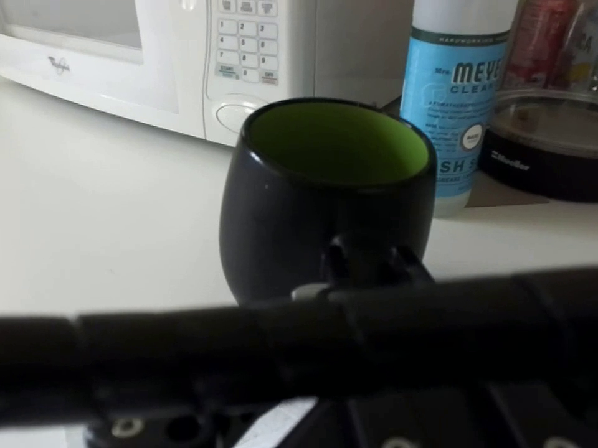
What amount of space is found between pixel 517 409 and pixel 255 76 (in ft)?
1.120

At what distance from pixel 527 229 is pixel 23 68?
592 millimetres

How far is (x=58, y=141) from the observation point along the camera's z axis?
474mm

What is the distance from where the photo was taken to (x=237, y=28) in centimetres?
36.0

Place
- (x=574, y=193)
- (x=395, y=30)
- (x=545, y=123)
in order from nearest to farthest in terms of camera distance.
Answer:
(x=574, y=193), (x=545, y=123), (x=395, y=30)

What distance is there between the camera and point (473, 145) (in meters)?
0.333

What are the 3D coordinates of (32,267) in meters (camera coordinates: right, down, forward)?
(-0.180, 0.029, 0.302)

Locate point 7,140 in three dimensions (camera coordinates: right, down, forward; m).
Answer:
(-0.312, -0.090, 0.478)

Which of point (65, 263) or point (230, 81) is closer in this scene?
point (65, 263)

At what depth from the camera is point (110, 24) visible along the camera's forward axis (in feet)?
1.483

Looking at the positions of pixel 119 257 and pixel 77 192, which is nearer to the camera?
pixel 119 257

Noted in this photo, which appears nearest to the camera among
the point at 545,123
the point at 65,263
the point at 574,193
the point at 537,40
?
the point at 65,263

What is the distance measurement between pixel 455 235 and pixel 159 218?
0.742ft

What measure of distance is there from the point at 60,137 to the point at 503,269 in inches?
17.62

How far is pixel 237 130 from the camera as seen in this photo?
410 mm

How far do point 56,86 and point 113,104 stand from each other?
10.7cm

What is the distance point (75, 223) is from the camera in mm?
347

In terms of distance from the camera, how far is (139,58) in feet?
1.430

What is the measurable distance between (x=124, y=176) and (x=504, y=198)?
0.333 m

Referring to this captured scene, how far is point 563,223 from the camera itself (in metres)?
0.360

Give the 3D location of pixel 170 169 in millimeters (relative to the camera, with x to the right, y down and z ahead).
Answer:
(-120, -51, 423)

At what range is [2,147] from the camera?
18.22 inches

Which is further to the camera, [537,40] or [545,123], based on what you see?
[537,40]
